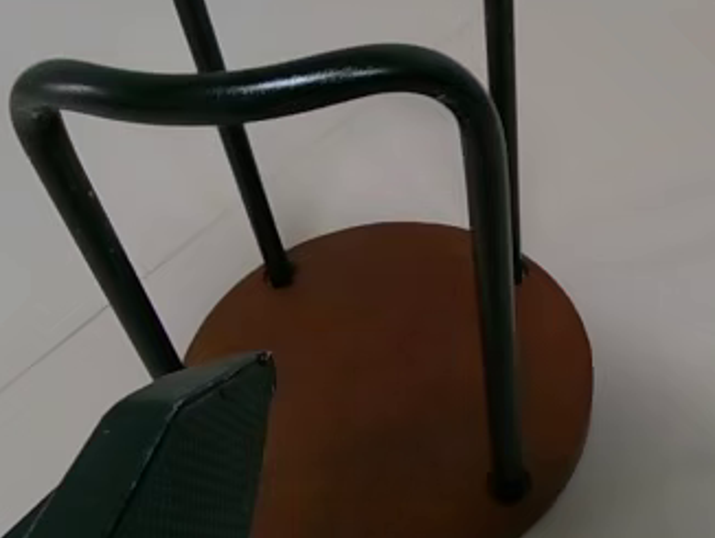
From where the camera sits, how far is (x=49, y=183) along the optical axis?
0.416ft

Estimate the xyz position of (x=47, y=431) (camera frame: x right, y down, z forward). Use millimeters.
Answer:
(-79, 42, 231)

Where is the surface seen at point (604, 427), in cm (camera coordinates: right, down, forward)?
(5.9, 3.8, 20.3)

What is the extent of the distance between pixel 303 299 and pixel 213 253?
0.045m

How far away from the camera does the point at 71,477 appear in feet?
0.241

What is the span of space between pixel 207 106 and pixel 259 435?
0.039m

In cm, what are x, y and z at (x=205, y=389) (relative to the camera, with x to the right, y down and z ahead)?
(-1.5, 1.2, 8.8)

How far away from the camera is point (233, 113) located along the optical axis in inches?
3.97

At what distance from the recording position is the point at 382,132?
0.291 meters

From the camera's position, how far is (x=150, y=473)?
0.238 ft

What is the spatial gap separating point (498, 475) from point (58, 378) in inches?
5.09

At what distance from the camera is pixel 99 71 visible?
0.106m

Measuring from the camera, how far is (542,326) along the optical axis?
0.213 meters

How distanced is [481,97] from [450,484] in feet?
0.341

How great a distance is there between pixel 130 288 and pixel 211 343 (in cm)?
8.4

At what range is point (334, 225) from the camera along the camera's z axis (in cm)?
26.3

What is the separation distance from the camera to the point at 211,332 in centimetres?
23.0

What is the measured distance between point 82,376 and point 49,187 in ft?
0.406
